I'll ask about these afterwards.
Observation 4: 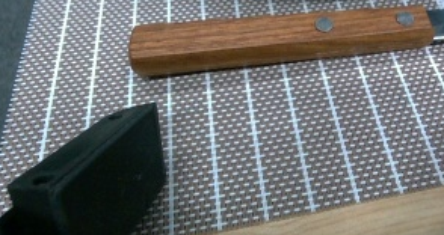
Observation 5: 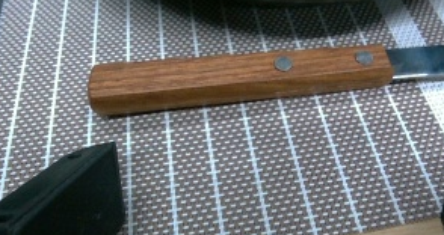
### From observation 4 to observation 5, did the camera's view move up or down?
up

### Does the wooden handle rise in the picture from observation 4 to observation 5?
no

